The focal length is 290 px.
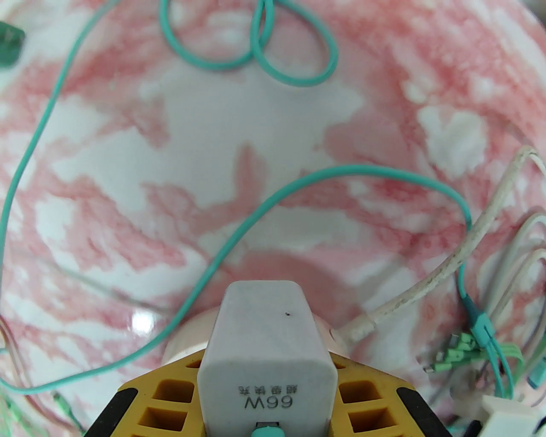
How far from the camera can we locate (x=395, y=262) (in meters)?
0.129

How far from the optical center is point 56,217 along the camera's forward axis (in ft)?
0.380

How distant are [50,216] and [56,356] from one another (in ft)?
0.331

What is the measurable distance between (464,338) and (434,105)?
0.138 m

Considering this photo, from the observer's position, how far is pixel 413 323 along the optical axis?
139 mm

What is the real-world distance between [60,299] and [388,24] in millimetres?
225

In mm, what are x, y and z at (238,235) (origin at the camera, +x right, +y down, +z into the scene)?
(-11, 7, 122)

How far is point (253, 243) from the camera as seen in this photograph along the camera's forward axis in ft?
0.405

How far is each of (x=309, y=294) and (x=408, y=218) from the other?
0.059m

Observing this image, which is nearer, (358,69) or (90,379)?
(358,69)

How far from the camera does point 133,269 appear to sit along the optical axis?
0.405 ft

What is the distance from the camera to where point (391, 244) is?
12.7 cm

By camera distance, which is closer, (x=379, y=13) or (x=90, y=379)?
(x=379, y=13)

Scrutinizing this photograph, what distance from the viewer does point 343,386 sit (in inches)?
2.56

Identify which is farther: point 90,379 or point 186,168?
point 90,379

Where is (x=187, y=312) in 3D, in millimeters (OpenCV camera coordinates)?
(-37, 44, 129)

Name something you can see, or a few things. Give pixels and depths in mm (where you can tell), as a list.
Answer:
- white cable [469, 243]
- round pink socket [187, 342]: 116 mm
- teal wire [341, 170]

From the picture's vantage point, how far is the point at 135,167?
113 millimetres
